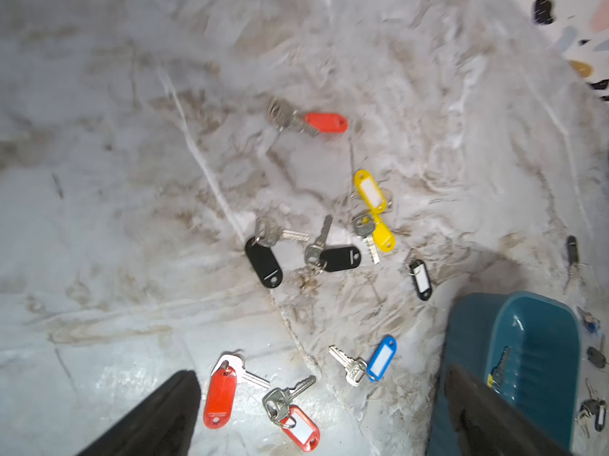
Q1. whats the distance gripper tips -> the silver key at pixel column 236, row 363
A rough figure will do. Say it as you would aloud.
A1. sixteen centimetres

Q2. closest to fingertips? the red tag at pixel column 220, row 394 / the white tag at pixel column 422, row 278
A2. the red tag

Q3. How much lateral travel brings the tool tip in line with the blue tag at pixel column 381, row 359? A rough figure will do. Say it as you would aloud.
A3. right: six centimetres

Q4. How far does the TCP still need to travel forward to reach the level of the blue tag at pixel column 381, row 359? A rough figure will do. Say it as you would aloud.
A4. thirteen centimetres

